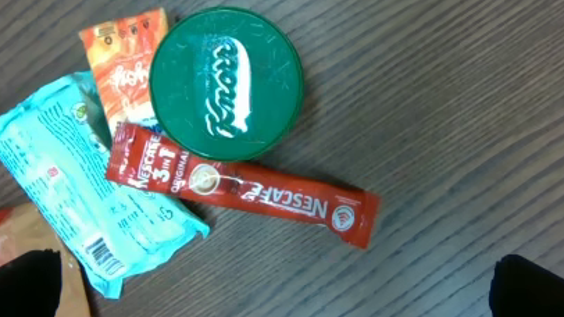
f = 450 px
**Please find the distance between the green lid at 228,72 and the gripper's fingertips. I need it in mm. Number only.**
110

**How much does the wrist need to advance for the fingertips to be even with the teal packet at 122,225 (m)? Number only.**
0.137

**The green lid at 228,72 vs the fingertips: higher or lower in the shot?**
higher

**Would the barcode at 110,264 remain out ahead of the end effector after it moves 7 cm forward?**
yes

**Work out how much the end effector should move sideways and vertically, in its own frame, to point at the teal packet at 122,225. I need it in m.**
left 0.091, then down 0.098

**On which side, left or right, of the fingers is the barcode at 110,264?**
left

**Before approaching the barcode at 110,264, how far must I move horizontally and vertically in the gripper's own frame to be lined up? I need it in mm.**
left 100, then down 122

